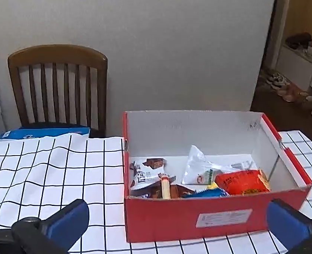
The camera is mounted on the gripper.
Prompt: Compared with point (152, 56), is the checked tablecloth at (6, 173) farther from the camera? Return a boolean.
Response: False

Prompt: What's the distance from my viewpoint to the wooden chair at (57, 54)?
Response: Depth: 1063 mm.

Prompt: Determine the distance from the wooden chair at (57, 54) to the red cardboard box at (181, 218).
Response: It comes to 925 mm.

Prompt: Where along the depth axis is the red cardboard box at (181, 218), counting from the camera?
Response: Close to 366 mm.

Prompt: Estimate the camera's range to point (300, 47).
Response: About 2635 mm.

